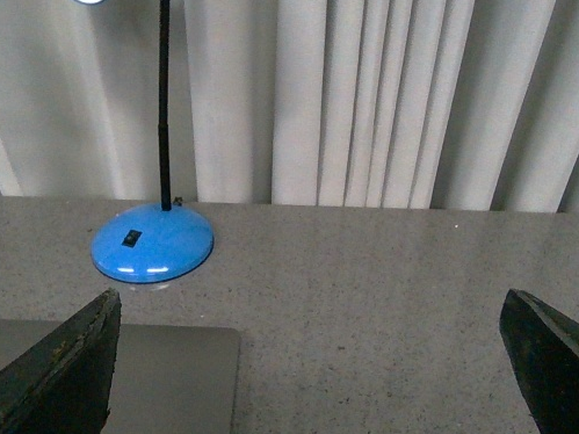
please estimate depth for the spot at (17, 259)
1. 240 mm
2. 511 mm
2. 511 mm

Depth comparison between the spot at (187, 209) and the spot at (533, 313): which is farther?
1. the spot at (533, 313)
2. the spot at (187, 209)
2. the spot at (187, 209)

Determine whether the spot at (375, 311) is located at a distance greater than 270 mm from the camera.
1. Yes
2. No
1. Yes

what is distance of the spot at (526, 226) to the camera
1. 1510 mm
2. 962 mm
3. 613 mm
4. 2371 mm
3. 613 mm

